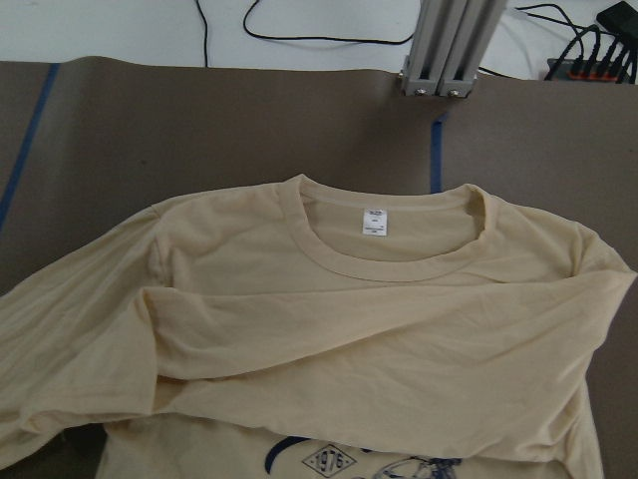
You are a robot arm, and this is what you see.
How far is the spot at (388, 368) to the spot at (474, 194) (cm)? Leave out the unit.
17.5
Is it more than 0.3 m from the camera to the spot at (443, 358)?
yes
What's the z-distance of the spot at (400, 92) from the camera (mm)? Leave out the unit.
464
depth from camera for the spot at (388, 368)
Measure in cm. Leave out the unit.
36.6
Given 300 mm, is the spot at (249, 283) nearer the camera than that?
no
